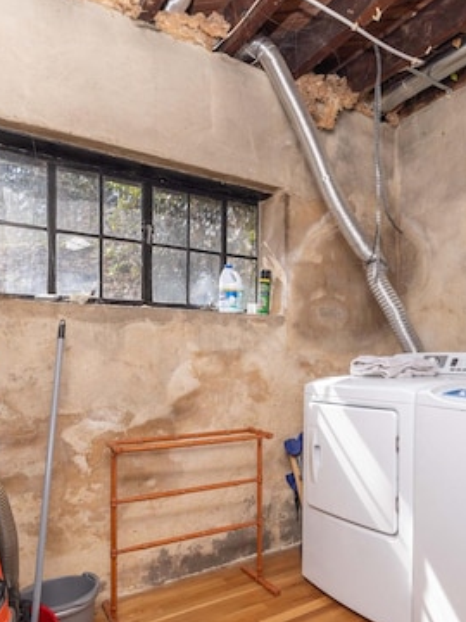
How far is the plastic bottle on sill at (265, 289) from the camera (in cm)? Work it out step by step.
Opposite edges: (265, 268), (264, 314)
Physical span ≈ 23.7 cm
Span in the image = √((265 - 264)² + (314 - 268)²) = 46 px
Focal length ≈ 450 px
Distance = focal length × physical span / span in the image = 450 × 23.7 / 46 = 231.8 cm
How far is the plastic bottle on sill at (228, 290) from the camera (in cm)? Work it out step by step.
Opposite edges: (230, 262), (229, 312)
Physical span ≈ 25.2 cm
Span in the image = √((230 - 229)² + (312 - 262)²) = 50 px
Distance = focal length × physical span / span in the image = 450 × 25.2 / 50 = 226.8 cm
